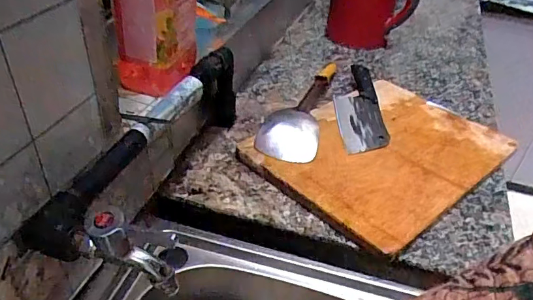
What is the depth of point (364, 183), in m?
0.724
